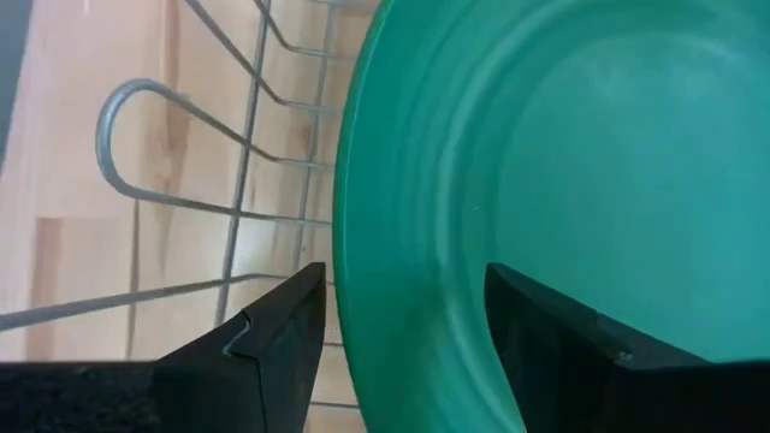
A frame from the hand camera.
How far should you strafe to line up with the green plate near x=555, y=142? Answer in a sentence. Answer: The side offset from the fingertips to the green plate works out to 5.0 cm right.
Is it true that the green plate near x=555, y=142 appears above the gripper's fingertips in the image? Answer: Yes.
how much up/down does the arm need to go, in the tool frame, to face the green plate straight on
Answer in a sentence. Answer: For the arm to point straight at the green plate, its up/down shift in the gripper's own frame is 3.1 cm up.
